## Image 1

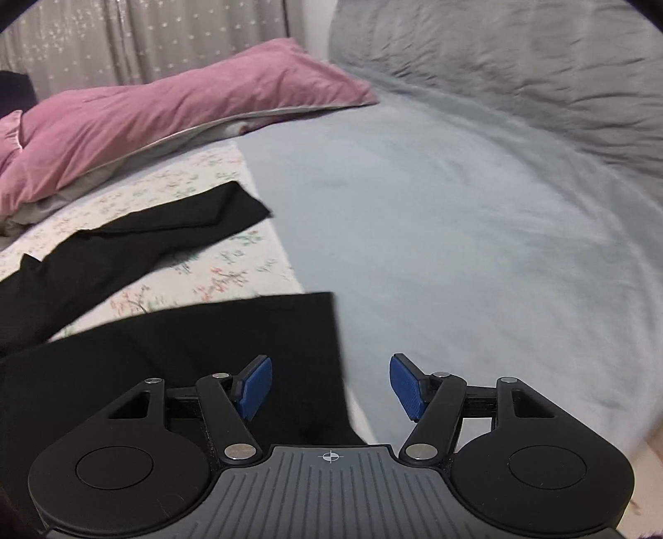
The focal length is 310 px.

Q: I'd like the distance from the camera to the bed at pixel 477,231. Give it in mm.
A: 330 mm
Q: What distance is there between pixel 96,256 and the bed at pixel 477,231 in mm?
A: 516 mm
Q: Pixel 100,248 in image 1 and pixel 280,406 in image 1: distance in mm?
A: 379 mm
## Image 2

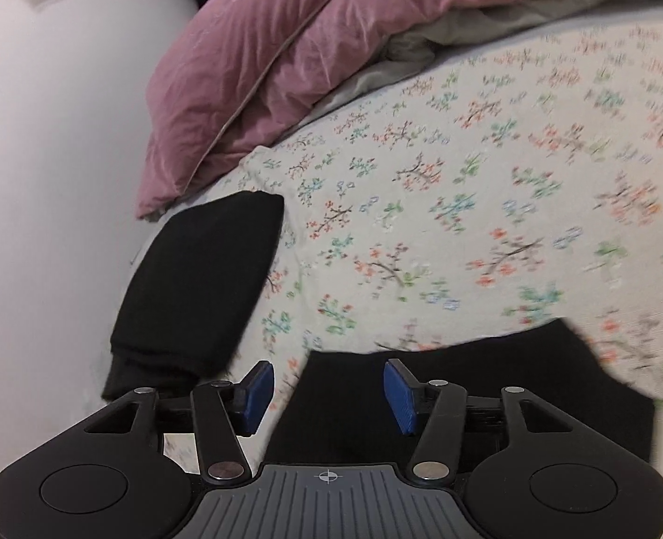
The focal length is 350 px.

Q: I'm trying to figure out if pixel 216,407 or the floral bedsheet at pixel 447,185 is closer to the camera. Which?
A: Pixel 216,407
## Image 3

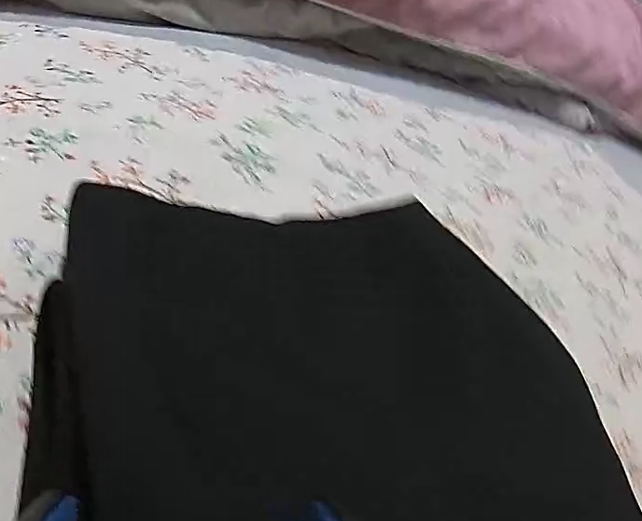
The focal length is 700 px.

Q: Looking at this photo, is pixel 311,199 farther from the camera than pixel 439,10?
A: No
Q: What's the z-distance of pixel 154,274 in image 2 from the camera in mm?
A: 442 mm
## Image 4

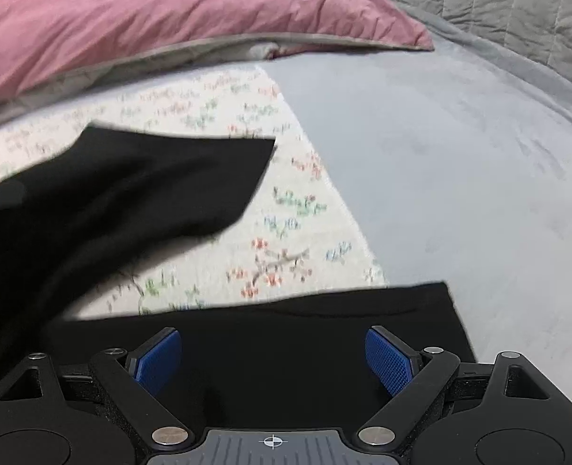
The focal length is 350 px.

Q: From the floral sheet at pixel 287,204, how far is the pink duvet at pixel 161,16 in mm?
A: 510 mm
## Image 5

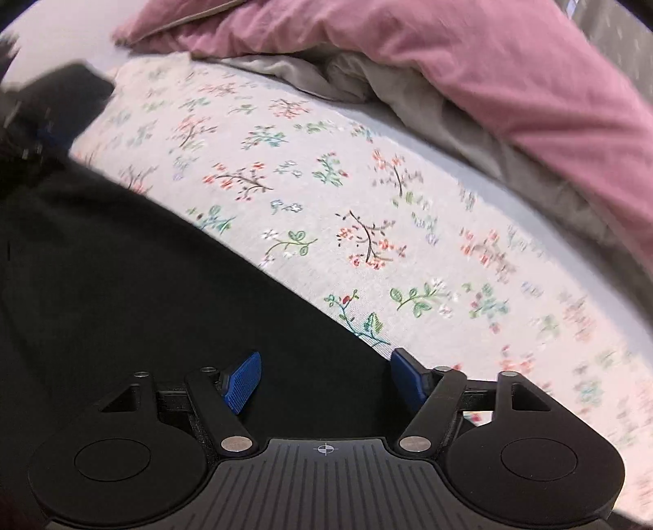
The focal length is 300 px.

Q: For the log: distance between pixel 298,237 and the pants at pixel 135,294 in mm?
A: 108 mm
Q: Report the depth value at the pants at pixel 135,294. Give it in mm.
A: 158 mm
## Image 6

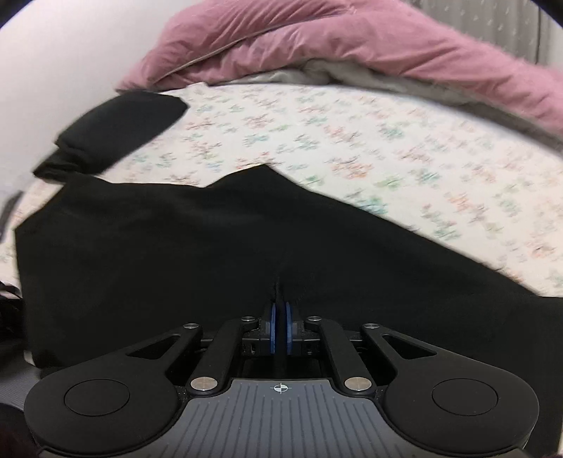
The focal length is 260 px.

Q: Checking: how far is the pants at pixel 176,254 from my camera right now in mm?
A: 227 mm
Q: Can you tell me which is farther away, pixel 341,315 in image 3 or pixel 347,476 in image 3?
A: Pixel 341,315 in image 3
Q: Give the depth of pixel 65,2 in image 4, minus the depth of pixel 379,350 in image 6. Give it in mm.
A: 476 mm
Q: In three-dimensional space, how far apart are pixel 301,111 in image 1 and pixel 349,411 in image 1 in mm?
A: 726 mm
